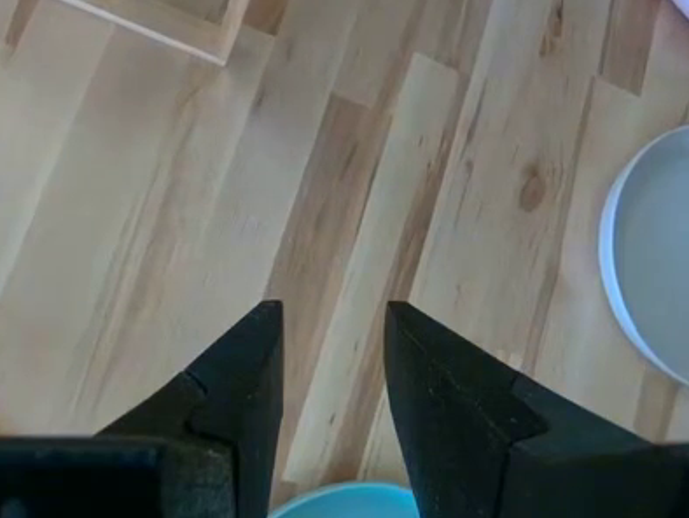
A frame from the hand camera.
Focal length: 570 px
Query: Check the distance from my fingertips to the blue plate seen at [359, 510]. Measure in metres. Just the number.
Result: 0.260
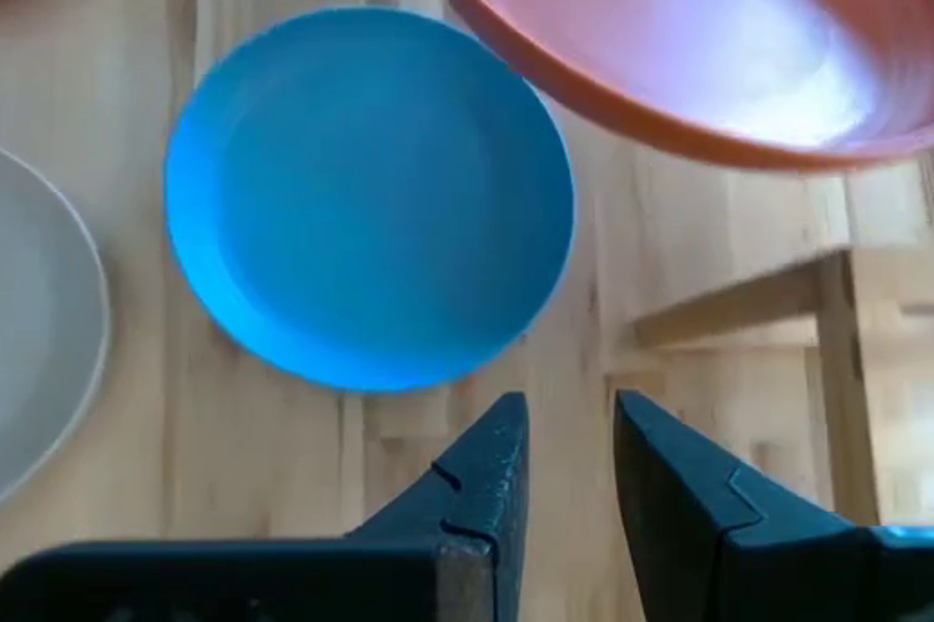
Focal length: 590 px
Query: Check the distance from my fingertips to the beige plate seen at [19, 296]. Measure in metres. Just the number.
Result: 0.297
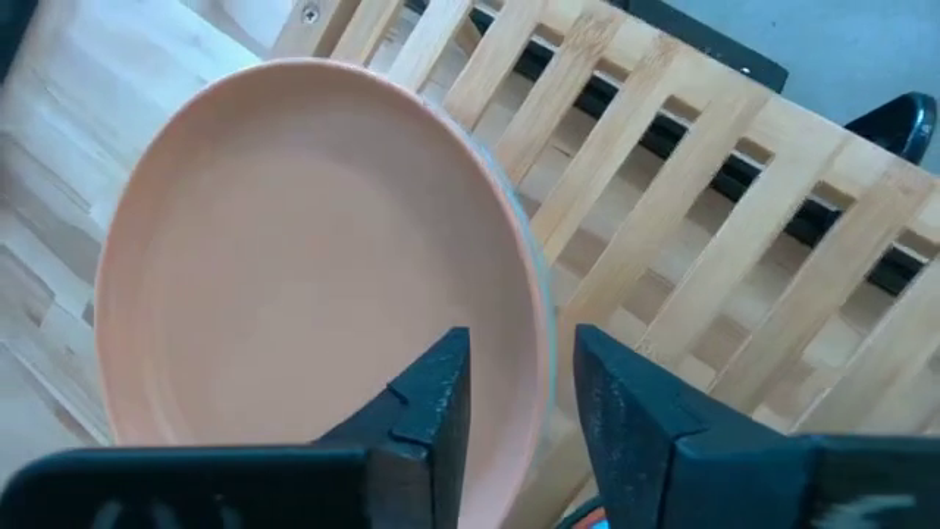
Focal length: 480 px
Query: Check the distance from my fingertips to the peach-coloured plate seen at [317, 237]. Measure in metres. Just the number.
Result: 0.106
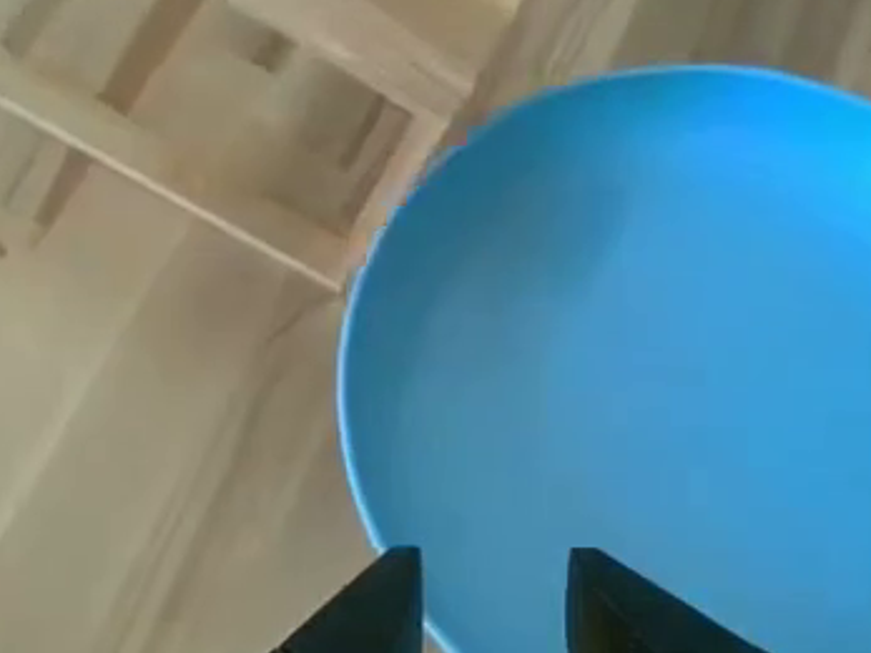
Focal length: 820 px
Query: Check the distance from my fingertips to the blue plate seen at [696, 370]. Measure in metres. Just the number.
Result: 0.150
